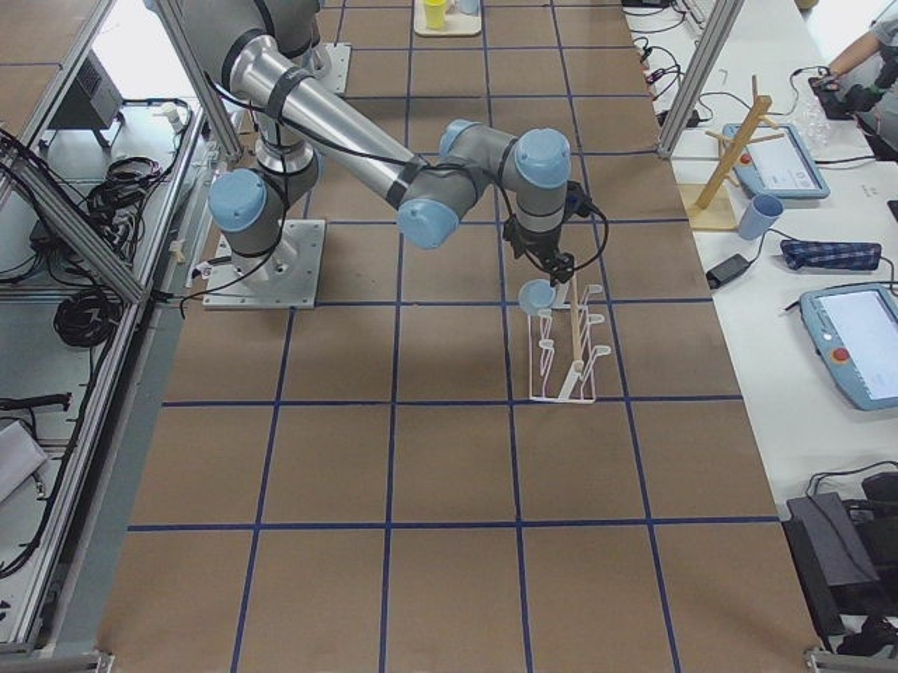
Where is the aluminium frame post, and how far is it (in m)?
(717, 30), 1.106 m
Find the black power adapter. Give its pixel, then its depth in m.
(726, 271), 1.285 m
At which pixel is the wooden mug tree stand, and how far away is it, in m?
(714, 204), 1.399 m
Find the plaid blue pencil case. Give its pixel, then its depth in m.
(814, 254), 1.292 m
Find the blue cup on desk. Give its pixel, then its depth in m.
(764, 211), 1.298 m
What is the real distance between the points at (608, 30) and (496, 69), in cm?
42.8
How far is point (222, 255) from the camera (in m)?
1.22
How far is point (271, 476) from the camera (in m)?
0.99
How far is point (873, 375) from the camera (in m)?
1.14
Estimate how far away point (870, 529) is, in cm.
92.1
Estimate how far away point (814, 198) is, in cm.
141.9
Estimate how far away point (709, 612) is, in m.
0.87
